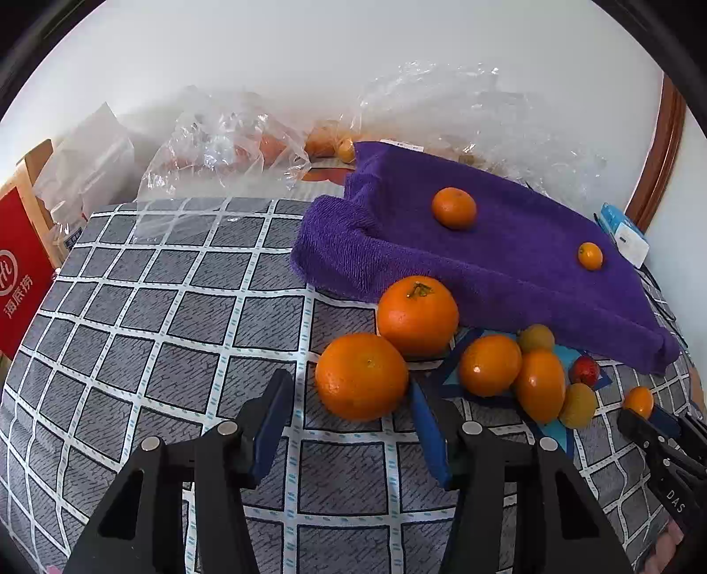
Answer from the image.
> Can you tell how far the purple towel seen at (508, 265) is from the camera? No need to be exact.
About 0.20m from the camera.
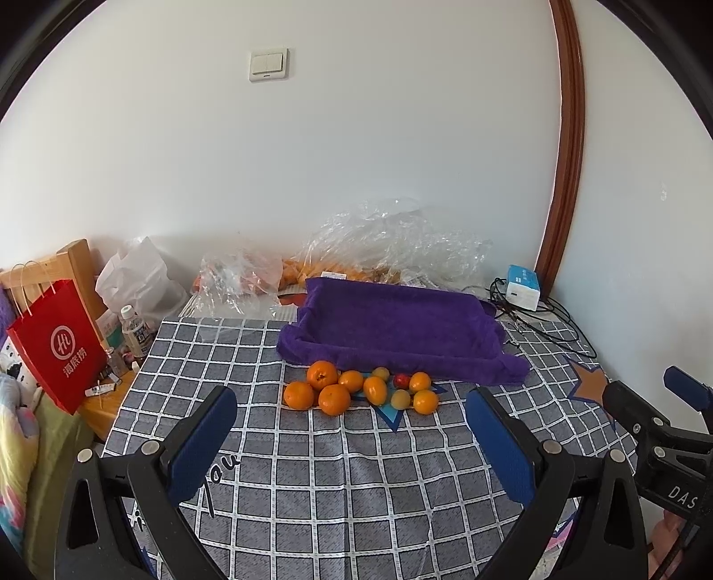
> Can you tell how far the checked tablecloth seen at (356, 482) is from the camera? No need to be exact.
About 0.26m from the camera.
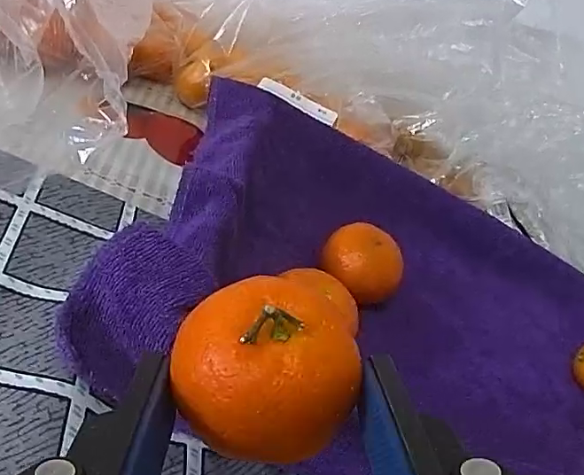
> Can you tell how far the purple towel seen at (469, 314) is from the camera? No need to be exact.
About 0.31m from the camera.
